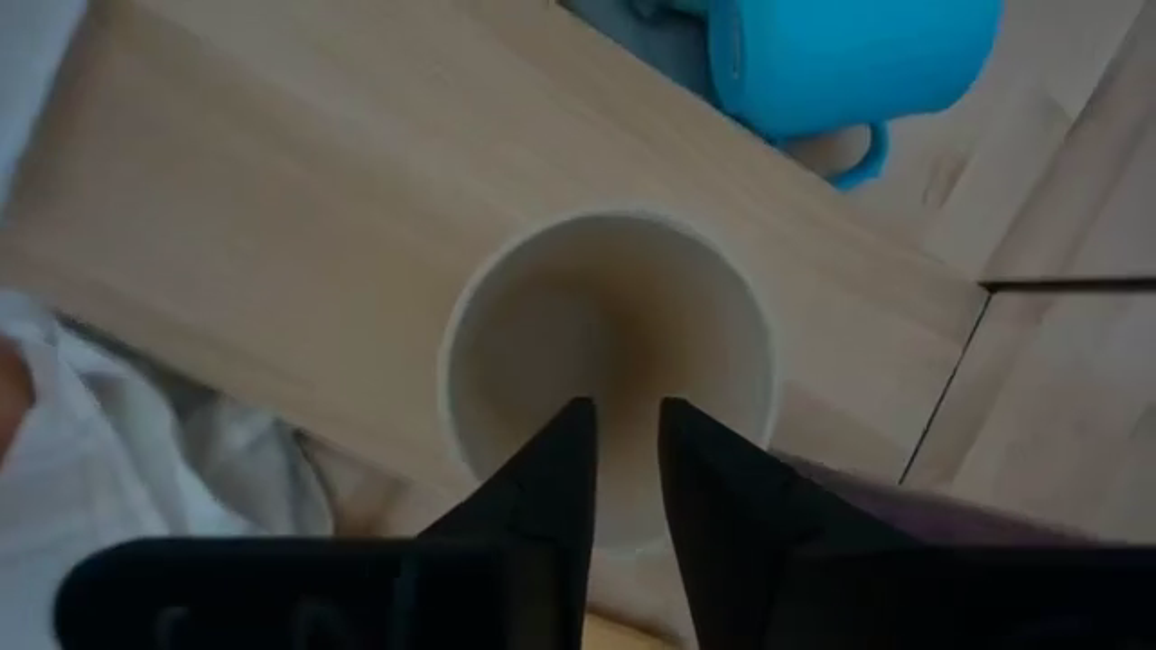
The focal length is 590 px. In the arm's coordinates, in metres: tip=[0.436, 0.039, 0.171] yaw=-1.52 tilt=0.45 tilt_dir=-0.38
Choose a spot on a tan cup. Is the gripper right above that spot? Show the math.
Tan cup: pixel (613, 369)
Going straight down, the gripper lands at: (544, 396)
Gap right in the image ≈ 0.018 m
Gap up in the image ≈ 0.012 m
Image right, in the arm's axes = (cos(yaw), sin(yaw)) = (cos(-1.52), sin(-1.52)) = (0.051, -0.999)
Image up, in the arm's axes = (-sin(yaw), cos(yaw)) = (0.999, 0.051)
Move = gap right · image right + gap up · image up = 0.018 · (0.051, -0.999) + 0.012 · (0.999, 0.051) = (0.013, -0.017) m
Goal = tip + move = (0.436, 0.039) + (0.013, -0.017) = (0.449, 0.022) m
Distance to move = √(0.013² + (-0.017)²) = 0.021 m
Lined up (within 0.02 m)? 0.021 ≥ 0.02, so no
